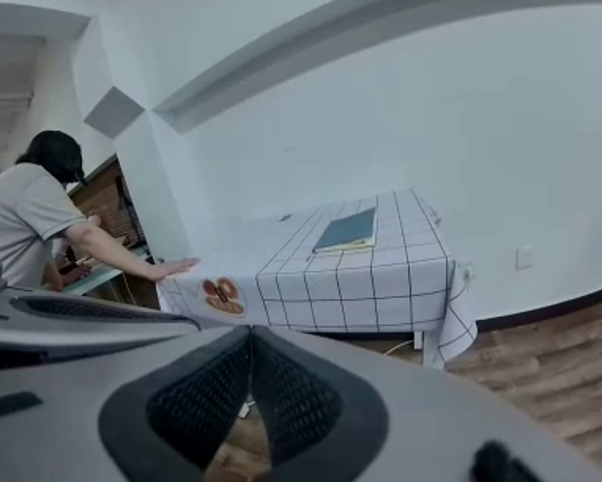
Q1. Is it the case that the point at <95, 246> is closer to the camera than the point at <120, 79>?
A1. yes

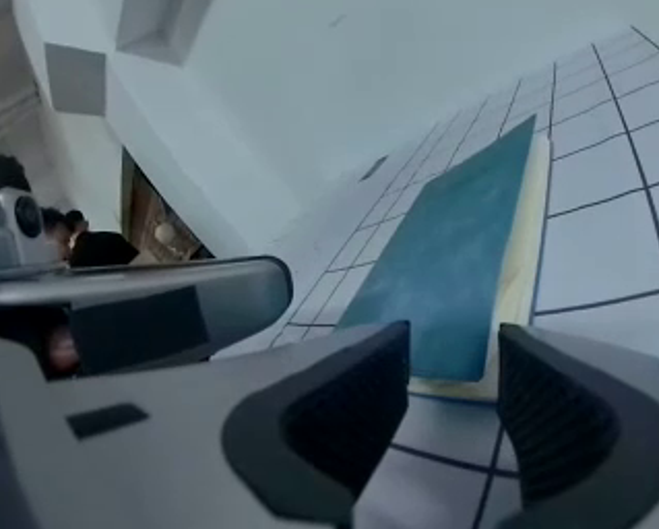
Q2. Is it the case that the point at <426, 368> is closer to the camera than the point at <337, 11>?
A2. yes

